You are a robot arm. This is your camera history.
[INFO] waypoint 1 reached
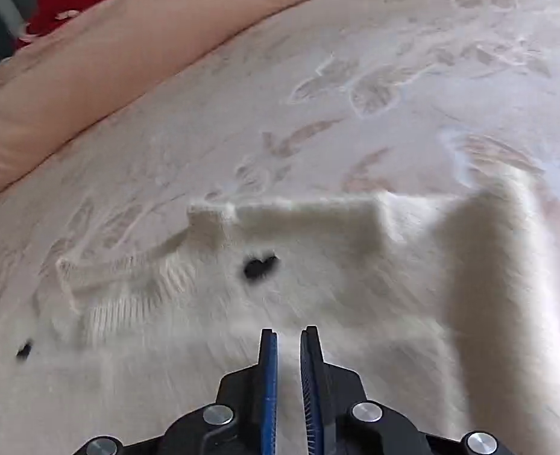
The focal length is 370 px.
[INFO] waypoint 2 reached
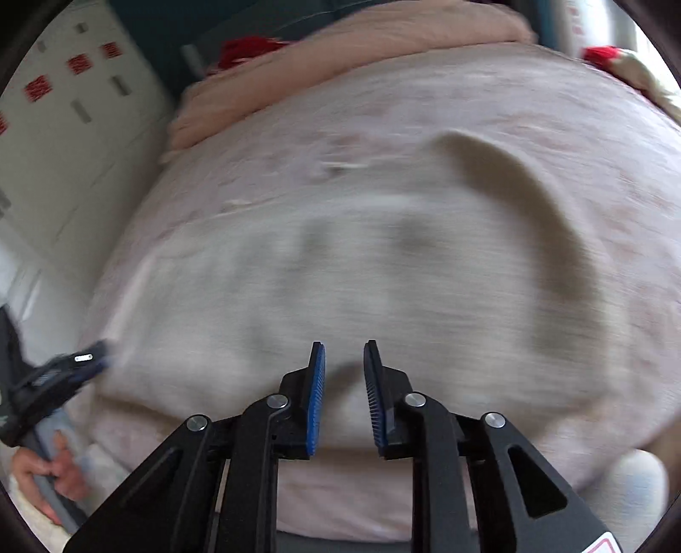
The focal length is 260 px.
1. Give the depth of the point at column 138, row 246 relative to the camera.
~47.8 cm
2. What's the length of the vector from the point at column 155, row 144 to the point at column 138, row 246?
~146.2 cm
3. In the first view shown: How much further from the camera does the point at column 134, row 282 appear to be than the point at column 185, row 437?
~17.4 cm
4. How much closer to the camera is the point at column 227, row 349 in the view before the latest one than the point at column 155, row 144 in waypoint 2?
112.2 cm
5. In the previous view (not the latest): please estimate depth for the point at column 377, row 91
~28.3 cm
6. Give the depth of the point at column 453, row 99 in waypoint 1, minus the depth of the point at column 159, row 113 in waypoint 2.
-104.4 cm
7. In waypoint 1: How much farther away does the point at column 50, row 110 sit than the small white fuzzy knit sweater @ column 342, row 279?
~38.7 cm
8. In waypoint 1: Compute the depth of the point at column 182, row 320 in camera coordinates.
~19.0 cm
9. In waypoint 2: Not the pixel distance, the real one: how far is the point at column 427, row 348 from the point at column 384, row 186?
~17.5 cm
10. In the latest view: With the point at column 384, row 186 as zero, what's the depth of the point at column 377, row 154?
~5.5 cm
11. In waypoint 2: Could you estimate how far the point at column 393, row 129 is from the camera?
~34.4 cm
